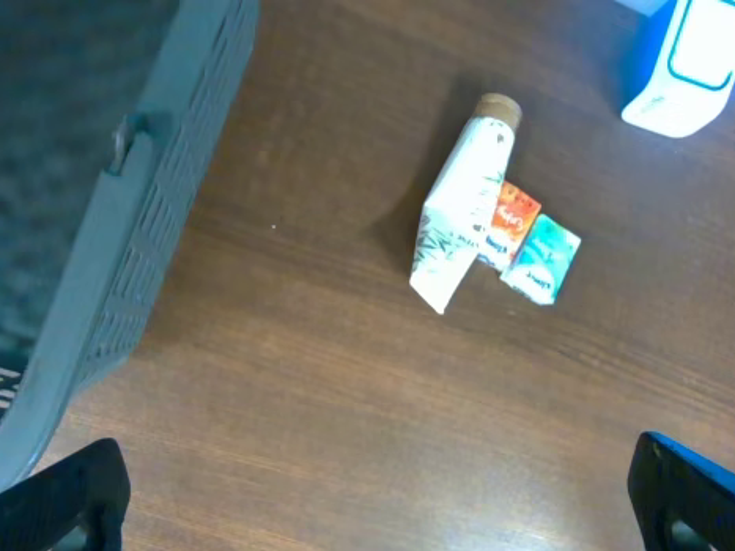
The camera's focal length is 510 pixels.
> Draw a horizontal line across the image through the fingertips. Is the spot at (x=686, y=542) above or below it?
Below
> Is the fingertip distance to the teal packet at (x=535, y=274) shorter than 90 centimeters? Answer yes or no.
Yes
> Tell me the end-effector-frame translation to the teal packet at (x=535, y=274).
Right 14.5 centimeters, down 13.4 centimeters and forward 37.2 centimeters
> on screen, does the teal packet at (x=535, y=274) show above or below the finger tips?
Above
